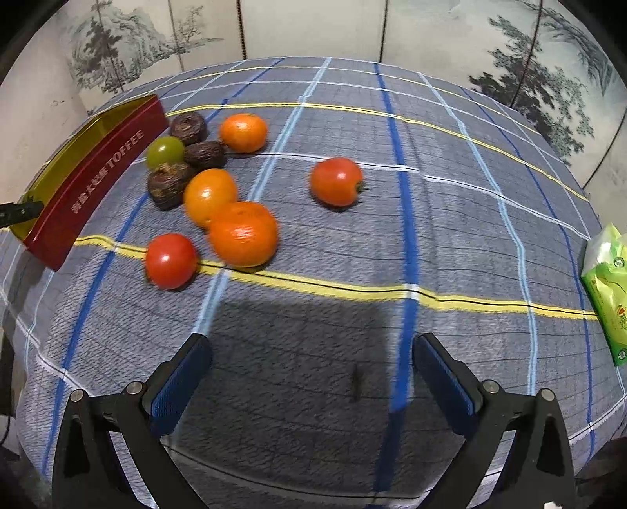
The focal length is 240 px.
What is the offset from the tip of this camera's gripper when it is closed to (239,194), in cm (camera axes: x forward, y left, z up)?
(2.7, 5.1, 8.6)

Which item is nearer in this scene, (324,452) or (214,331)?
(324,452)

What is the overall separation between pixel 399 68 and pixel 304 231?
451mm

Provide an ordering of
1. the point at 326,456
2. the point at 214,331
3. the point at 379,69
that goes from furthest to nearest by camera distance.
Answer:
the point at 379,69 > the point at 214,331 > the point at 326,456

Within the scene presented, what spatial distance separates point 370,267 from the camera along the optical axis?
0.414 ft

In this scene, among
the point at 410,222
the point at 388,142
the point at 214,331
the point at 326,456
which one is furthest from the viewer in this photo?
the point at 388,142

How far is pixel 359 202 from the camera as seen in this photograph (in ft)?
0.487

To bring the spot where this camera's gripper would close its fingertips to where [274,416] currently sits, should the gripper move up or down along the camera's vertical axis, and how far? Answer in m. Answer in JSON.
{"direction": "down", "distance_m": 0.031}

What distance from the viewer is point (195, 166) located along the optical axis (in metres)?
0.160

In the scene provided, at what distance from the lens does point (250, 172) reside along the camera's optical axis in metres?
0.167

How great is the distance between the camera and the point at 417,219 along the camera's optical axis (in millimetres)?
141

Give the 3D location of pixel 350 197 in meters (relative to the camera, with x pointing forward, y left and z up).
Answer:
(0.136, -0.023, 0.040)

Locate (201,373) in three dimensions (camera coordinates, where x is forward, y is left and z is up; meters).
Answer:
(0.092, 0.049, -0.048)

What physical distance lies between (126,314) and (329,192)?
0.147 meters

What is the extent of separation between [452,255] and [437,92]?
1.059ft

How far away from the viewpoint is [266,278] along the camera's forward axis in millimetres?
125

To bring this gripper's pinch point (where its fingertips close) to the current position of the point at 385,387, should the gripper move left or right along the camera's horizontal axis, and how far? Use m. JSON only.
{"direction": "right", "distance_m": 0.033}

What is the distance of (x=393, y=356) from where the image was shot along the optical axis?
0.338 ft

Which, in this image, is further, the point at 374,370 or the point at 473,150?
the point at 473,150

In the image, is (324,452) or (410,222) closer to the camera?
(324,452)

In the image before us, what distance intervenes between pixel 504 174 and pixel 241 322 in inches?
10.40

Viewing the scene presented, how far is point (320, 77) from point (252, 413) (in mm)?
396

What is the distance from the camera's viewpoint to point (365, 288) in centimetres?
12.0

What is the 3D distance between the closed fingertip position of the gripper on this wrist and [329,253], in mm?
44

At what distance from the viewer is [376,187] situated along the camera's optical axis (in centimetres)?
15.5

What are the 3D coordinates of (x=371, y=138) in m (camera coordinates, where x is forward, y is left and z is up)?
(0.186, -0.053, 0.111)
